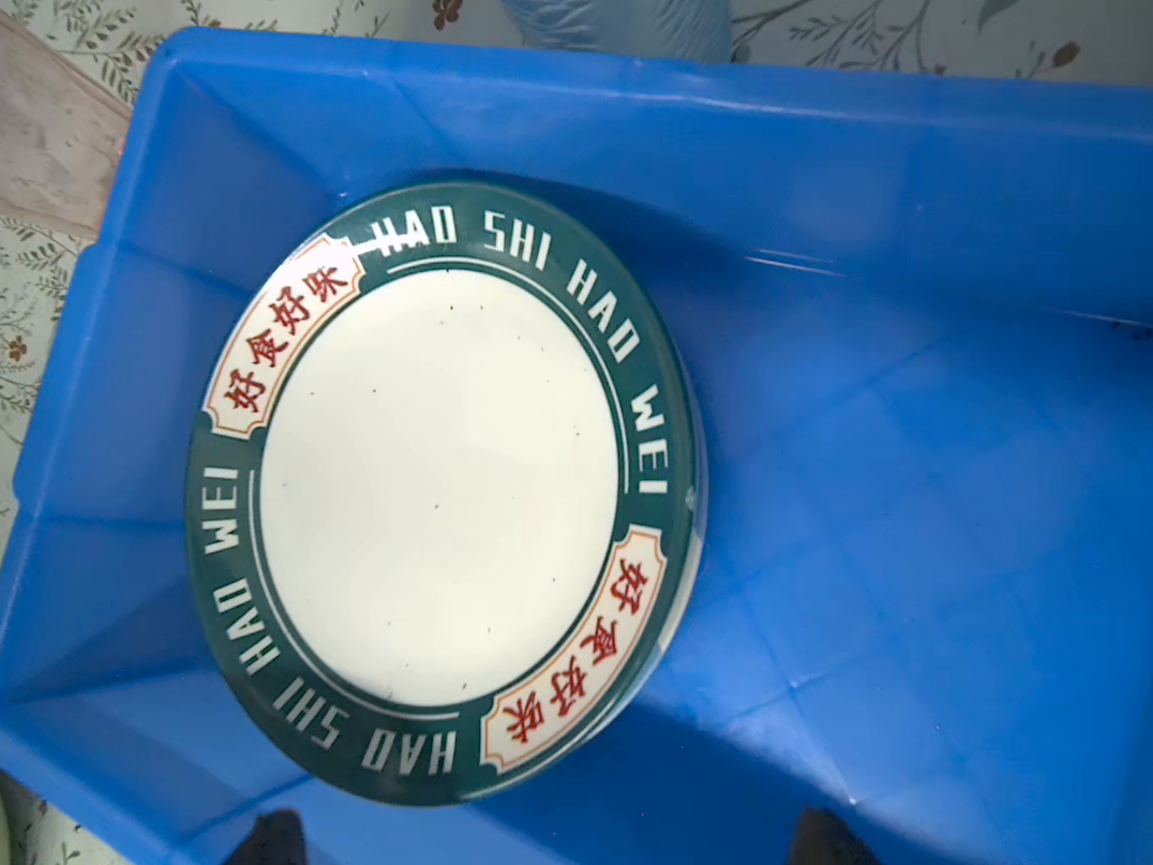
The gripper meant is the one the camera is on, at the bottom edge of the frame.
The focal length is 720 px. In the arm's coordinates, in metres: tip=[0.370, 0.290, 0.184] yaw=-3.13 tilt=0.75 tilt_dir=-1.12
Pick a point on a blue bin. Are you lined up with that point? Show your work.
Blue bin: pixel (1137, 368)
Going straight down, the gripper lands at: (724, 689)
Offset right in the picture ≈ 0.127 m
Offset up in the picture ≈ 0.091 m
Picture right, in the arm's axes = (cos(yaw), sin(yaw)) = (cos(-3.13), sin(-3.13)) = (-1.000, -0.012)
Picture up, in the arm's axes = (-sin(yaw), cos(yaw)) = (0.012, -1.000)
Move = offset right × picture right + offset up × picture up = 0.127 × (-1.000, -0.012) + 0.091 × (0.012, -1.000) = (-0.126, -0.093) m
Target = tip + move = (0.370, 0.290) + (-0.126, -0.093) = (0.244, 0.197) m
Length of the move = √((-0.126)² + (-0.093)²) = 0.157 m
Lined up (within 0.02 m)? 0.157 ≥ 0.02, so no
